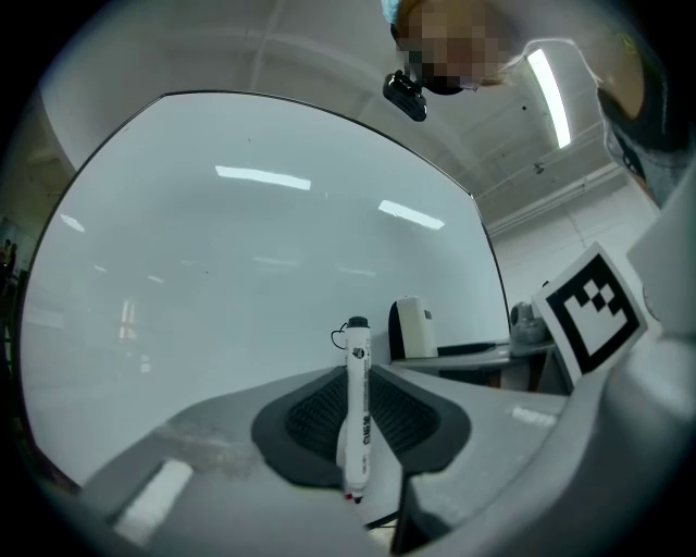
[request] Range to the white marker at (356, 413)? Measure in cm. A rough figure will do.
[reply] around 9 cm
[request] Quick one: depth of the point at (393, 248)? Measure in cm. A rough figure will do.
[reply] around 26 cm
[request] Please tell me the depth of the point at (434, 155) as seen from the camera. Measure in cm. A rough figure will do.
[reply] around 183 cm
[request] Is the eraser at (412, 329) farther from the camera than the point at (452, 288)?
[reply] nope
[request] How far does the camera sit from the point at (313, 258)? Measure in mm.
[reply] around 203 mm
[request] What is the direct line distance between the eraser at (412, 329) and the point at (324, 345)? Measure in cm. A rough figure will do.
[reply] around 10 cm
